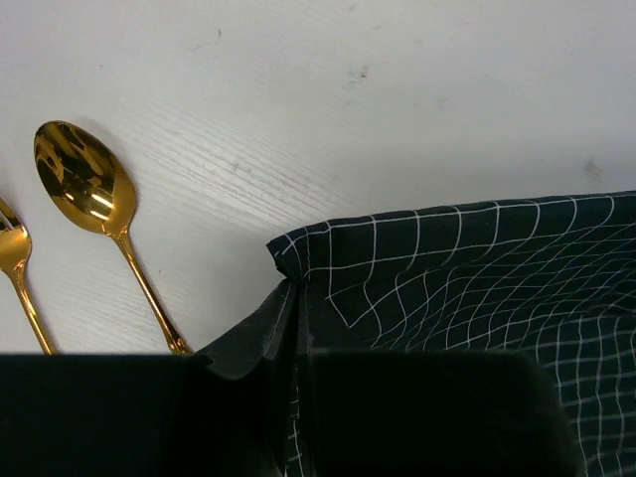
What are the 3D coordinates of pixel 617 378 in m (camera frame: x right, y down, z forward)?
(0.229, 0.101, 0.290)

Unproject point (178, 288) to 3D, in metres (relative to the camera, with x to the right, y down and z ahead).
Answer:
(-0.085, 0.028, 0.243)

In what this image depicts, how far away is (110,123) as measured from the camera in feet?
0.764

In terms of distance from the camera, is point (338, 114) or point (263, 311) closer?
point (263, 311)

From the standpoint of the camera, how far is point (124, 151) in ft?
0.769

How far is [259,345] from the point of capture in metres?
0.084

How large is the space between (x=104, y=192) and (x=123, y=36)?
0.323ft

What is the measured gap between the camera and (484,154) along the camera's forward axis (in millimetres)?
275

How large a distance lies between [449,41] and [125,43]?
21.4 cm

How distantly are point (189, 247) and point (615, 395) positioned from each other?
327 mm

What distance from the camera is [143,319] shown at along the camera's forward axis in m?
0.241

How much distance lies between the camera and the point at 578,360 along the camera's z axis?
0.286m

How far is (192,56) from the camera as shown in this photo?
0.240 metres

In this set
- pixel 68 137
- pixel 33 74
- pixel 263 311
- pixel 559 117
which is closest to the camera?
pixel 263 311

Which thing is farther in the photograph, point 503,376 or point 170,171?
point 170,171

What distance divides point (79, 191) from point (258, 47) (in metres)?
0.140

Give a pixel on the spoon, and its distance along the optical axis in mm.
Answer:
[83,179], 209 mm

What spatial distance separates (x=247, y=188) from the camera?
24.8 cm
